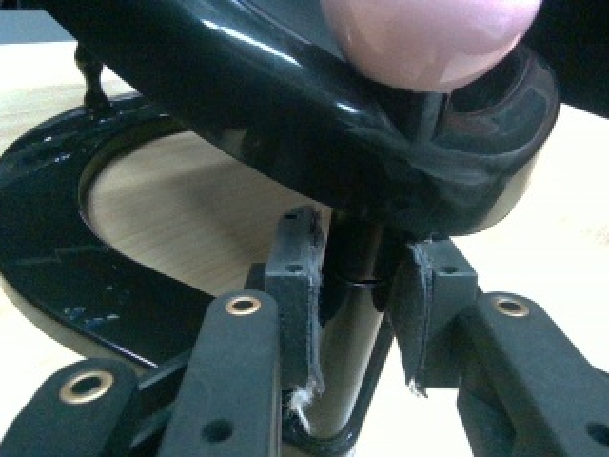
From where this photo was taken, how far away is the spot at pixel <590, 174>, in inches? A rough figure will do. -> 13 inches
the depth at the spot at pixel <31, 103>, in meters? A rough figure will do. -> 0.32 meters
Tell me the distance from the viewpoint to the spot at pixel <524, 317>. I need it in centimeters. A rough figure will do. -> 7 centimeters
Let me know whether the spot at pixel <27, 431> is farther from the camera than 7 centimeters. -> No
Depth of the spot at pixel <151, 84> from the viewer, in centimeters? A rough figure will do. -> 7 centimeters
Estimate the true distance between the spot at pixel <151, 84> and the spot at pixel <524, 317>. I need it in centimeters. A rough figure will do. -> 8 centimeters
